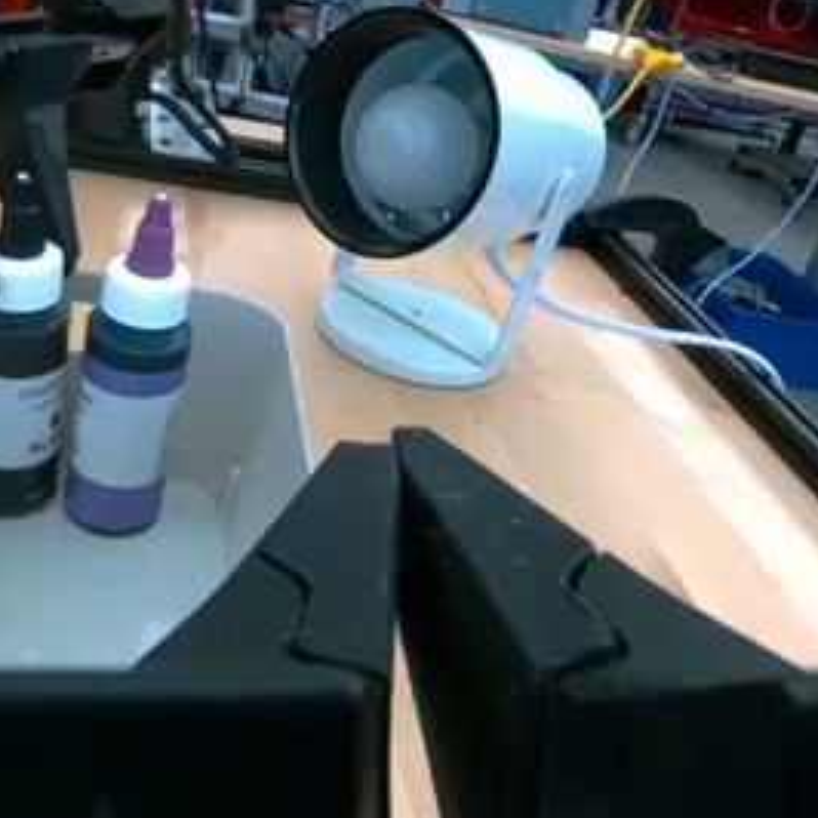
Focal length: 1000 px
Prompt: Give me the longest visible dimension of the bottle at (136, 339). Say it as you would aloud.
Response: Twelve centimetres.

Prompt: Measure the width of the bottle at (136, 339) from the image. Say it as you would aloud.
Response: Three centimetres.

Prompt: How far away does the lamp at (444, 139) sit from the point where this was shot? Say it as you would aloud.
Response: Forty-five centimetres.

